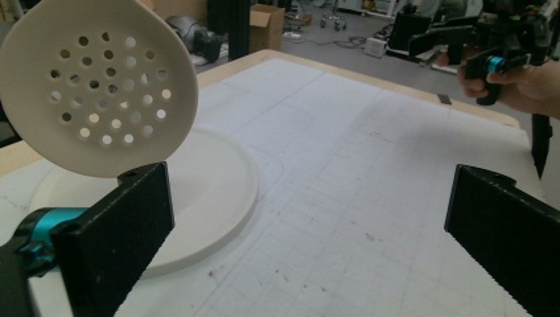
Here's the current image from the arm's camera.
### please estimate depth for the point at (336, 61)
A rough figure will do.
2.72 m

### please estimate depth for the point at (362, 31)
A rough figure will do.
3.80 m

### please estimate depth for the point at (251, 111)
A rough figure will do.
0.44 m

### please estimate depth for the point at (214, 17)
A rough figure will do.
2.98 m

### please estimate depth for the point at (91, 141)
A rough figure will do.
0.22 m

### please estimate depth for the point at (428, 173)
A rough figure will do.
0.36 m

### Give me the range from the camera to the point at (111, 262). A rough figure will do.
0.06 m

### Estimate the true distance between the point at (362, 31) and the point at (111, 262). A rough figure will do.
4.26 m

